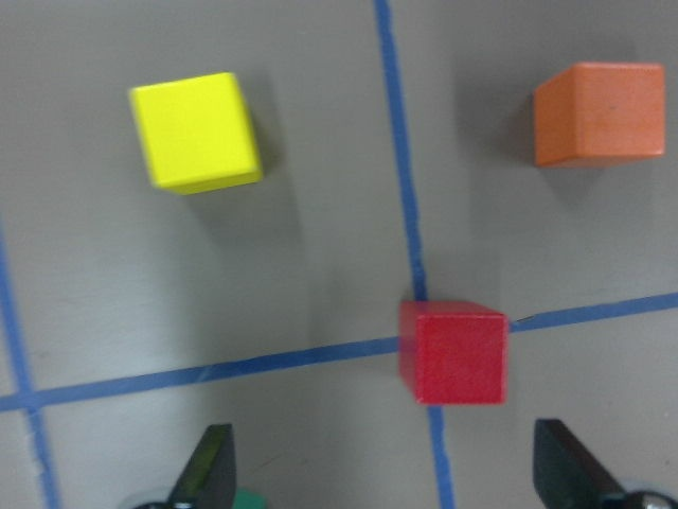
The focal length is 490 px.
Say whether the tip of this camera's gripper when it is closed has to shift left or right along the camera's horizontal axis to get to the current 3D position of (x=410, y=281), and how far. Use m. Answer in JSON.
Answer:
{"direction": "right", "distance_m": 0.034}

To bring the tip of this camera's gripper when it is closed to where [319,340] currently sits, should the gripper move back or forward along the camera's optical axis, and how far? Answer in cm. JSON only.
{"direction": "forward", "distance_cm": 17.4}

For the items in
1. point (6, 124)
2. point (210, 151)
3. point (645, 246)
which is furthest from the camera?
point (645, 246)

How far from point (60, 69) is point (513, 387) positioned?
371 millimetres

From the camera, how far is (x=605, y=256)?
1.135 feet

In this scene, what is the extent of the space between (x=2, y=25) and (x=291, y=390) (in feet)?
0.985

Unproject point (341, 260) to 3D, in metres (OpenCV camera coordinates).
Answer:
(-0.001, 0.004, 0.331)

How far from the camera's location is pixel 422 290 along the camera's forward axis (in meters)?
0.338

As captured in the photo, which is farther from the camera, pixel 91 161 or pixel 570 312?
pixel 570 312

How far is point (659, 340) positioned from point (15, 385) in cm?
44.7

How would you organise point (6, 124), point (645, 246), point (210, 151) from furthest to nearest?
point (645, 246) > point (6, 124) > point (210, 151)

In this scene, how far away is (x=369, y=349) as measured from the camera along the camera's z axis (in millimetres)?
337

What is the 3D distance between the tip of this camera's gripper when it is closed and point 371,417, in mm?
187

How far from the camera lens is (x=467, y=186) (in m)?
0.335

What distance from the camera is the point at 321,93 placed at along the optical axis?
319 millimetres

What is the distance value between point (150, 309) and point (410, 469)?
21.0 cm

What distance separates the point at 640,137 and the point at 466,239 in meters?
0.119

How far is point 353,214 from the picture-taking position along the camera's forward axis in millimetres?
328

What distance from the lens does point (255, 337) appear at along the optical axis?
331 mm

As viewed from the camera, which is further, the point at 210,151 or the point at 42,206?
the point at 42,206

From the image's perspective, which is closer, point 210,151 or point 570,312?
point 210,151

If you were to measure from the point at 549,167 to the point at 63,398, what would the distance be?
0.363m

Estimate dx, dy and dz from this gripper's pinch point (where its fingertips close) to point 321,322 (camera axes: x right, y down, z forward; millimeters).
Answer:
(-27, -11, 173)

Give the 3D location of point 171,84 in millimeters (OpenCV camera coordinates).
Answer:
(-93, -92, 265)

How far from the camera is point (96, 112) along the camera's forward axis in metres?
0.316

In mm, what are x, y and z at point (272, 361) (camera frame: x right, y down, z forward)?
(-48, 73, 332)

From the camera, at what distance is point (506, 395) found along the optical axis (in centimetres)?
34.7
